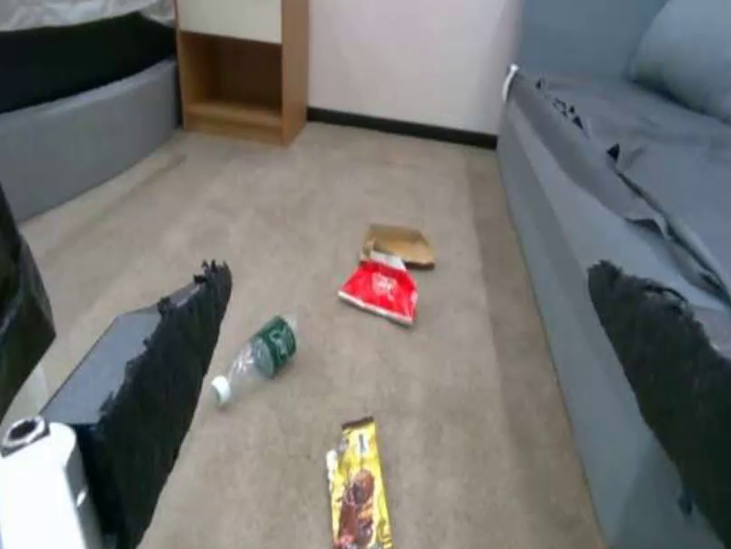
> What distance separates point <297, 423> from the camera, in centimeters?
69.1 cm.
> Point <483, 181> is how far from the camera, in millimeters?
1577 mm.
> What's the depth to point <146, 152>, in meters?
1.460 m.
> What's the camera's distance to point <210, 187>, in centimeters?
132.9 cm.
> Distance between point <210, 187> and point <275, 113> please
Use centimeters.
48.0 cm.
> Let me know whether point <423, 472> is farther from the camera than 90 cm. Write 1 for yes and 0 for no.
0
